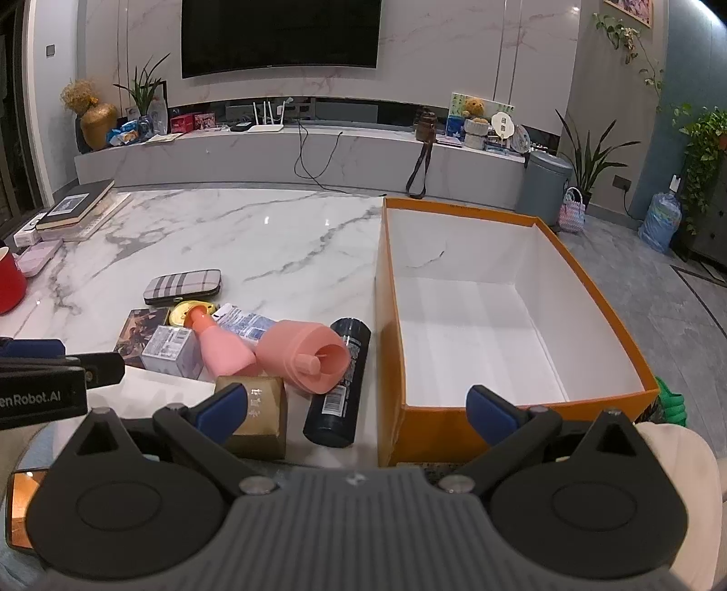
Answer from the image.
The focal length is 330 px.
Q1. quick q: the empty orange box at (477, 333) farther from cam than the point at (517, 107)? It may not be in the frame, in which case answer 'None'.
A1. no

